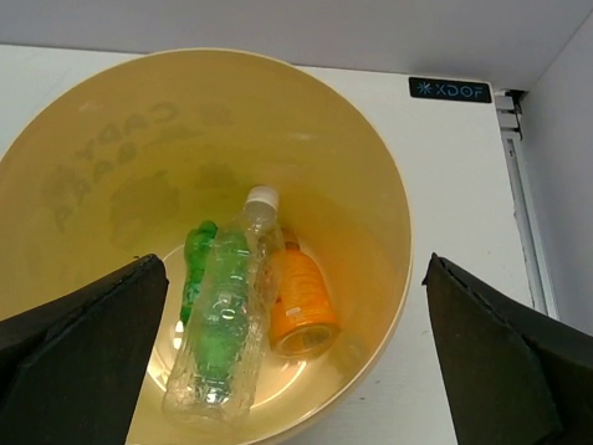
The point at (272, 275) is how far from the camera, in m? 0.45
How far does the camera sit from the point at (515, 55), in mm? 591
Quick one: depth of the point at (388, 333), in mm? 246
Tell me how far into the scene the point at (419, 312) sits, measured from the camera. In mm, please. 503
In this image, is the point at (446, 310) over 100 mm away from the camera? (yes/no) yes
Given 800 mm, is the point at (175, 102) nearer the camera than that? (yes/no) yes
